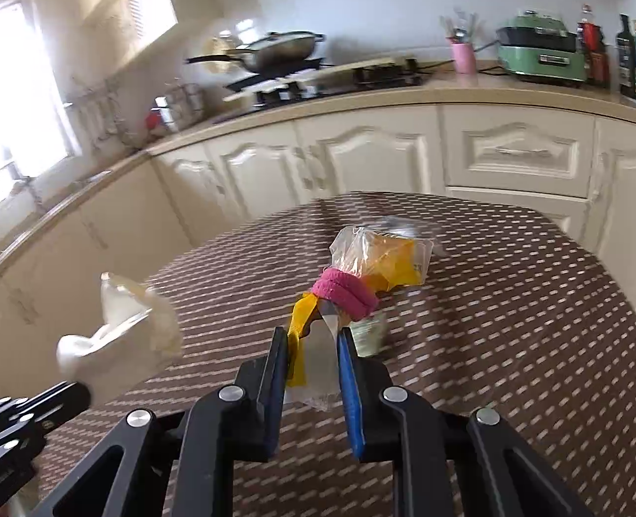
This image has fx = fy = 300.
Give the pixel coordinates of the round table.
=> <533, 314>
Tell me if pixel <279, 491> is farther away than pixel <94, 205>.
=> No.
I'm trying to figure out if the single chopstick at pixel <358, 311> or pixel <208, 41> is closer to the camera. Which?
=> No single chopstick in view.
